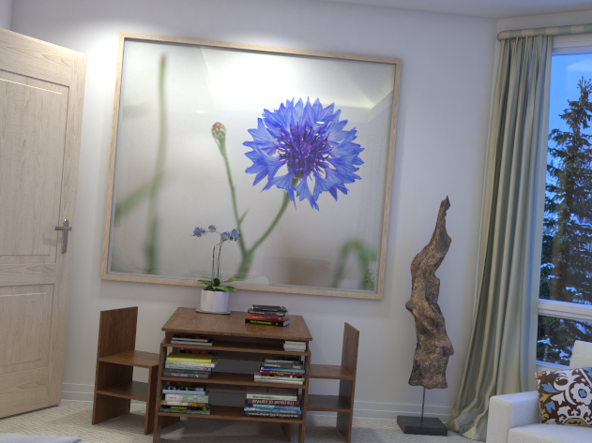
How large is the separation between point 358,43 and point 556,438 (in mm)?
2634

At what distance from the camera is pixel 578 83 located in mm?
4784

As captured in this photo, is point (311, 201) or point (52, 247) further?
point (311, 201)

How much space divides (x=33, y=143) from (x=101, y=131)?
0.54 meters

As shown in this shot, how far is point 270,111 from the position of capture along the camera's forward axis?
196 inches

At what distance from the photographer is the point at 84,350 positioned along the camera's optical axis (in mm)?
4960

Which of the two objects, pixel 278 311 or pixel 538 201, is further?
pixel 538 201

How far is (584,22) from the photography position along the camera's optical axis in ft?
15.4

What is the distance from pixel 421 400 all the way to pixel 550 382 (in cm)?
141

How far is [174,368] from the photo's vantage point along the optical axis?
4.10 m

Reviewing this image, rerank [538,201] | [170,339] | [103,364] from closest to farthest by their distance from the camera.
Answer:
[170,339] < [103,364] < [538,201]

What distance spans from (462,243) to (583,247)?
0.72 meters

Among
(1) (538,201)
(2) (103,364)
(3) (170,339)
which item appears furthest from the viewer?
(1) (538,201)

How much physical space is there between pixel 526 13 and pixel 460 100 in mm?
634

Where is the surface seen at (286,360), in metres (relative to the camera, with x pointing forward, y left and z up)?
(4.16, 0.05, -0.70)

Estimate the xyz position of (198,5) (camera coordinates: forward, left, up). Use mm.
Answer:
(4972, 578, 1286)

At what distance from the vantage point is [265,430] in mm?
4591

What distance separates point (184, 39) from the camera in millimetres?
4940

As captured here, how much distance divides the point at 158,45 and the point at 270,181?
1.04 metres

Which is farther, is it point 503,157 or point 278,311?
point 503,157

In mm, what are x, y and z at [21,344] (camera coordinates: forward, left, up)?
(4508, 1474, -660)

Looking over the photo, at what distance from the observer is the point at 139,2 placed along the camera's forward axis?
16.3 ft

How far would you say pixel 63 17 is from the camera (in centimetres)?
494
